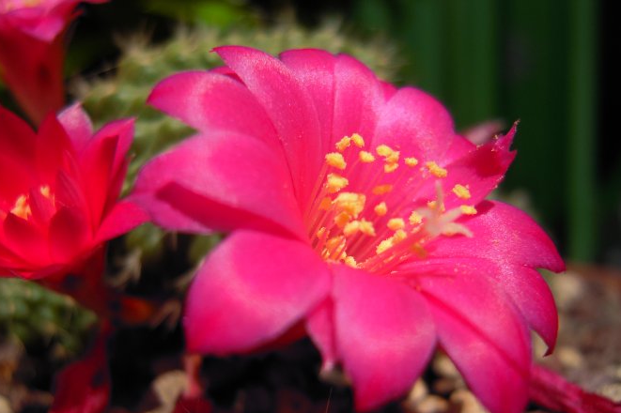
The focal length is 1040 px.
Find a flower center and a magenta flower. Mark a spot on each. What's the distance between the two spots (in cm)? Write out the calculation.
Flower center: at (379, 206), depth: about 10.0 cm
Magenta flower: at (349, 227), depth: about 9.6 cm
Offset in the image plane: about 0.4 cm
Depth offset = 10.0 - 9.6 = 0.4 cm
Distance = sqrt(offset in the image plane^2 + depth offset^2) = sqrt(0.4^2 + 0.4^2) = 0.6 cm
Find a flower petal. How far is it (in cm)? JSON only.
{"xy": [221, 185], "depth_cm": 8.5}
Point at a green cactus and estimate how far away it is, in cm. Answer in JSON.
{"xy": [152, 139], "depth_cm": 11.5}
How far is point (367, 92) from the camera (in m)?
0.101
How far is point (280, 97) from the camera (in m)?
0.094
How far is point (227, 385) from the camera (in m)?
0.117
